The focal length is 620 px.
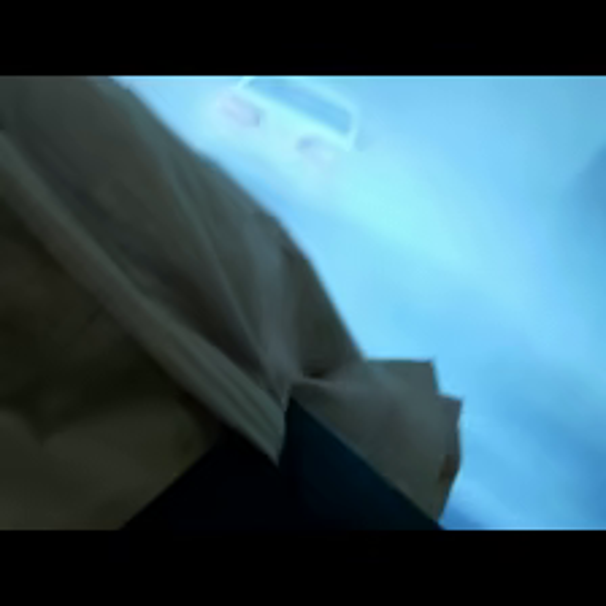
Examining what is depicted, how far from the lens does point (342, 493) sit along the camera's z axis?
11.2cm

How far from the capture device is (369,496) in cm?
11.1

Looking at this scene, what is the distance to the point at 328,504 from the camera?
0.359 ft

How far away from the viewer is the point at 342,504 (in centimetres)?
10.8

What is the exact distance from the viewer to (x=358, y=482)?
11.6cm

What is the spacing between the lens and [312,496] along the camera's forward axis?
4.51 inches
